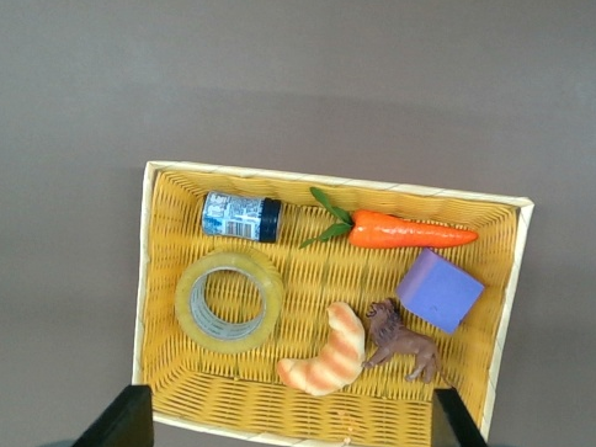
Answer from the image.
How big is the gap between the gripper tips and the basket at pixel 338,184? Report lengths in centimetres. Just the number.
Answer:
25.5
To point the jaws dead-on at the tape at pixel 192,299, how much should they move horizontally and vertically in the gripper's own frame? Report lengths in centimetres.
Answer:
left by 11.9, then down by 4.8
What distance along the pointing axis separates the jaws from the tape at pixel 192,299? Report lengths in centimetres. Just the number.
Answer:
30.2
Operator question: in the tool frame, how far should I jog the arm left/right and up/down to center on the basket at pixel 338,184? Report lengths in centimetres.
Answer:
right by 2.2, then up by 6.7
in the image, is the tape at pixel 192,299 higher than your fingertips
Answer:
yes
